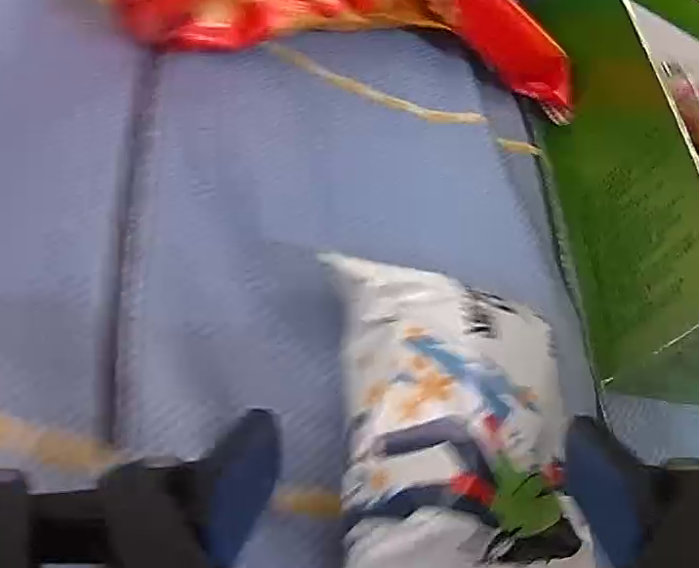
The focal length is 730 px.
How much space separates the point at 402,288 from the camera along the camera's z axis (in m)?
0.18

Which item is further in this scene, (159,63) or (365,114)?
(365,114)

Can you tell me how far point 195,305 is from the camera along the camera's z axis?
0.574ft

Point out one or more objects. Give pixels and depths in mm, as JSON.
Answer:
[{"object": "white snack packet", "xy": [452, 427], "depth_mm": 157}, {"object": "green box", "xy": [655, 232], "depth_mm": 233}]

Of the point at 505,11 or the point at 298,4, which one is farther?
the point at 505,11

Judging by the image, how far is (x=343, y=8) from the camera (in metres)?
0.23

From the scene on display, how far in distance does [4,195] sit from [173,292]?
4.9 cm

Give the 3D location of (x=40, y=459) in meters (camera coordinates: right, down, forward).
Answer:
(-0.062, 0.035, 0.134)

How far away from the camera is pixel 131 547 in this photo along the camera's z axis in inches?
3.04

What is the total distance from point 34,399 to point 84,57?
10.8 cm

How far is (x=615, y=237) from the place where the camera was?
25.3cm

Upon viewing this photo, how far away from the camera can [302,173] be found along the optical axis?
0.720ft

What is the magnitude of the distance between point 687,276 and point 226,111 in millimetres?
155

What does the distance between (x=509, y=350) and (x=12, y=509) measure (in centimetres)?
12.3

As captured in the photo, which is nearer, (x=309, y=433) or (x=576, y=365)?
(x=309, y=433)

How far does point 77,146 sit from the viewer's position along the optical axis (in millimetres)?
182

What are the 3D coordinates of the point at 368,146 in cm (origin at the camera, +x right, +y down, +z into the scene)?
(0.6, -4.6, 24.0)

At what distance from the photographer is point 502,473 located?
6.13 inches
